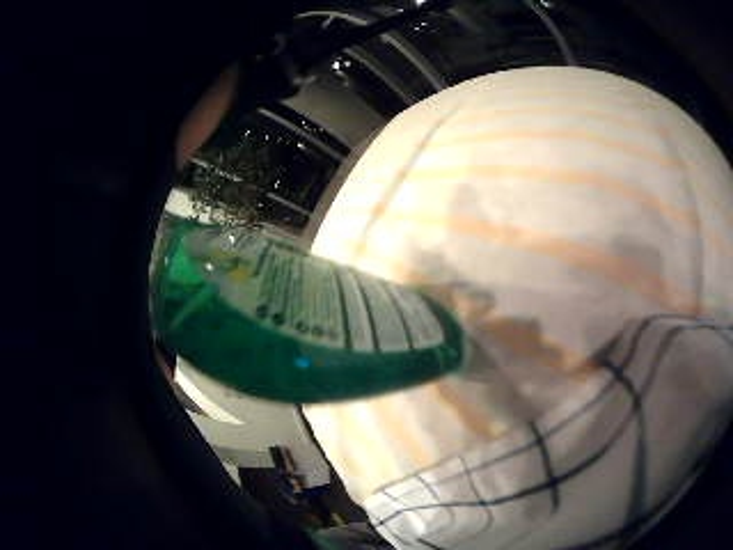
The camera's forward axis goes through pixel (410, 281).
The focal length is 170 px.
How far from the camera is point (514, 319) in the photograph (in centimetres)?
9.0

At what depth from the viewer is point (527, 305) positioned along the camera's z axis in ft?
0.284

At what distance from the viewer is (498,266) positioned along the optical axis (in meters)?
0.105

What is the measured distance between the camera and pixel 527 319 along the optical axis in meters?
0.085

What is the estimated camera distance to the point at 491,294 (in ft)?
0.342

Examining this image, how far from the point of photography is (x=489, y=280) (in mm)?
108
